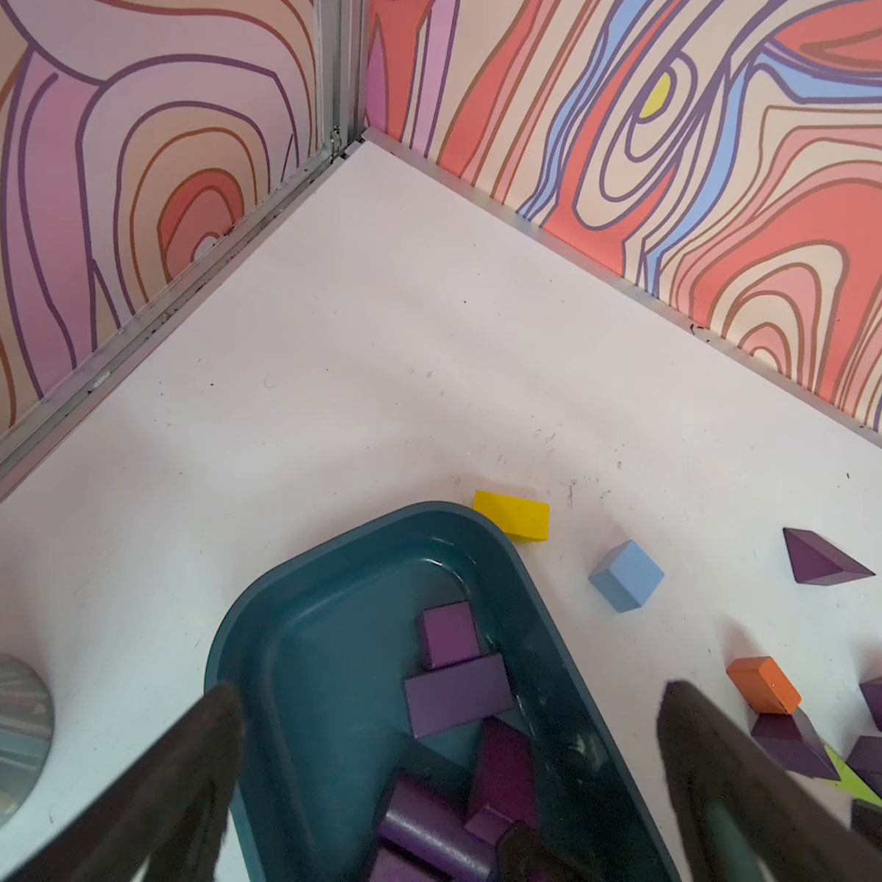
If the lime-green block at 851,782 were packed so it is in the same image column as the yellow cube at 522,519, would that mean pushing it left?
(1) no
(2) yes
(2)
Trading the positions of the yellow cube at 522,519 and the lime-green block at 851,782, which of them, the lime-green block at 851,782 or the yellow cube at 522,519, moves to the left?
(1) the yellow cube
(2) the lime-green block
(2)
